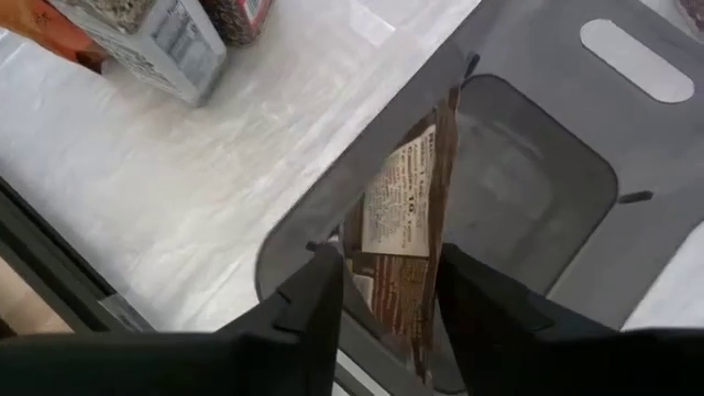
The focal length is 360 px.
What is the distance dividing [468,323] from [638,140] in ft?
0.606

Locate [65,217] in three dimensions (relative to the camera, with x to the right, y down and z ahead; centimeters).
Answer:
(-17.8, 1.0, 21.7)

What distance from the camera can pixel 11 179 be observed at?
22.0 centimetres

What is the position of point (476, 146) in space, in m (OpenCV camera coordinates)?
(0.077, -0.034, 0.225)

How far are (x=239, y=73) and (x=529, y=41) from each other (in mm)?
175

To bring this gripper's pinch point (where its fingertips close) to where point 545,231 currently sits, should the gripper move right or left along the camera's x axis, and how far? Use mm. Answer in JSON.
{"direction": "right", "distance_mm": 107}

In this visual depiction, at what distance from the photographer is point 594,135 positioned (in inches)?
8.43

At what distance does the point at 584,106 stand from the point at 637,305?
0.122 meters

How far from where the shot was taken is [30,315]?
0.203 metres

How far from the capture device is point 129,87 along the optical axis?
0.229m

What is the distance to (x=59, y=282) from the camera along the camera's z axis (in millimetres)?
194

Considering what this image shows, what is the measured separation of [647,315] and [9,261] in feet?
1.209

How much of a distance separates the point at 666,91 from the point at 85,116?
32.6 cm

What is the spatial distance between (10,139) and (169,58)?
14.0cm

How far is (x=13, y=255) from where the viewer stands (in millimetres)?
196

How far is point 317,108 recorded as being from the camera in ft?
0.748

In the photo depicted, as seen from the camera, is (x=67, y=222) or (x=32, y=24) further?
(x=67, y=222)

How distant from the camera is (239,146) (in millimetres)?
224

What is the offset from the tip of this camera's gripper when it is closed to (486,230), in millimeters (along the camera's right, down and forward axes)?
(70, -1, 108)

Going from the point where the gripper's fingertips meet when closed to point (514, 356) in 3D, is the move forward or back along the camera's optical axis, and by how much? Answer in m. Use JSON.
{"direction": "back", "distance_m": 0.047}

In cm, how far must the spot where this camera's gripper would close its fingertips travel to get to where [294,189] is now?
12.3

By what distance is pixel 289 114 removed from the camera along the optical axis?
0.227 metres

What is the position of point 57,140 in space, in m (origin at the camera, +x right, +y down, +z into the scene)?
(-0.189, -0.039, 0.224)

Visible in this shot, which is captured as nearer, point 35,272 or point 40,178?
point 35,272
